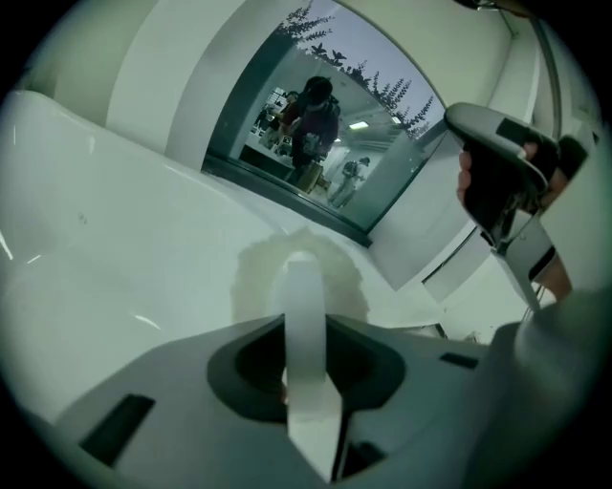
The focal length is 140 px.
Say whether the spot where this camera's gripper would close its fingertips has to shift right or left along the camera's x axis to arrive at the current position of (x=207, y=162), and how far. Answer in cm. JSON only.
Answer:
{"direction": "left", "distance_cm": 34.8}

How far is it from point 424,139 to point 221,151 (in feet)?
3.232

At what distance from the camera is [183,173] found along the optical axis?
16.7 centimetres

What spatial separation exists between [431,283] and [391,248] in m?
0.823

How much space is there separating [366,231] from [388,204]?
0.191 meters

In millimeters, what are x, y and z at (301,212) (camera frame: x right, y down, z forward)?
(-19, -129, 585)

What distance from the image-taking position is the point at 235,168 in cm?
46.3

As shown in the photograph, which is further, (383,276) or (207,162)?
(383,276)

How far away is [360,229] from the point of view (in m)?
0.778

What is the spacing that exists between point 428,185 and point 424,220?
0.575ft

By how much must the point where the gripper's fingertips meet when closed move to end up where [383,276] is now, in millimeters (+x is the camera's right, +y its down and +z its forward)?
(342, 95, 488)

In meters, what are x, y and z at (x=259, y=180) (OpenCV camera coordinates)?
(-0.175, -0.239, 0.500)

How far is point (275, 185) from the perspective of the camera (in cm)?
54.6

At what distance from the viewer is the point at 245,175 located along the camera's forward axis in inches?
18.30

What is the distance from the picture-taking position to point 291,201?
0.554m

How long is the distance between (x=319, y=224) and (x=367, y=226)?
33.7 centimetres

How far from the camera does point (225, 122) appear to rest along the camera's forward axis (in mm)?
451

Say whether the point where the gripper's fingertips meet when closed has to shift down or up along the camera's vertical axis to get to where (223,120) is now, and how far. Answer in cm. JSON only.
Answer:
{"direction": "up", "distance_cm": 56.7}

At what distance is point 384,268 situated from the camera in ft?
2.027

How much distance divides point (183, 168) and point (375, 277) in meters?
0.641

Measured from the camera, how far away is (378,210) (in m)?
0.746

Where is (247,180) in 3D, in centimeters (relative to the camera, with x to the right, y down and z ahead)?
(-21.3, -22.9, 47.3)
